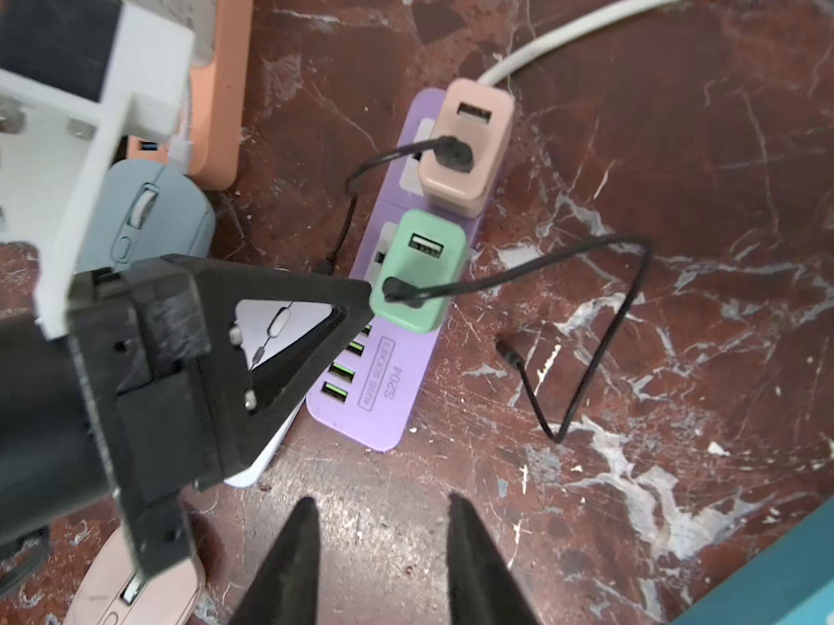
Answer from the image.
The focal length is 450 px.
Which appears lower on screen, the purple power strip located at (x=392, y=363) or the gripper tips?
the gripper tips
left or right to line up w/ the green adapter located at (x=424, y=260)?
right
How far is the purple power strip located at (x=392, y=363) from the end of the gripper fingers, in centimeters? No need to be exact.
11
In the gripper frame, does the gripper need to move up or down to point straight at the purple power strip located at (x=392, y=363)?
down
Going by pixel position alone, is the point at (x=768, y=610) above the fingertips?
no
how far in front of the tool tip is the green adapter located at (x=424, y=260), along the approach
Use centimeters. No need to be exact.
8
